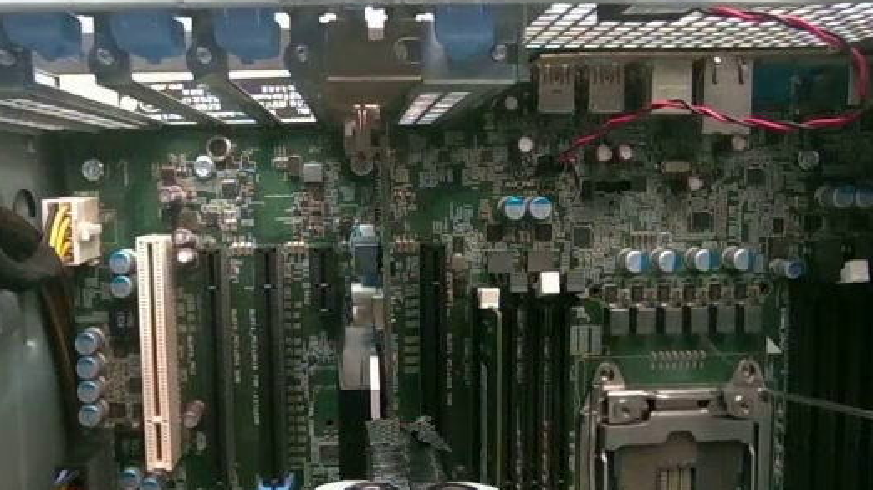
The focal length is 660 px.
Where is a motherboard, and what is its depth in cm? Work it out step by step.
Location: (489, 280)
Edge pixels: (78, 290), (786, 319)
Span in the image = √((786 − 78)² + (319 − 290)²) = 709 px
Real span ≈ 27.2 cm
Distance from the camera = focal length × real span ÷ span in the image = 660 × 27.2 ÷ 709 = 25.3 cm
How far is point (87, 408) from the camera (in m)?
0.24
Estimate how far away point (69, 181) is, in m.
0.24
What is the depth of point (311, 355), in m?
0.25
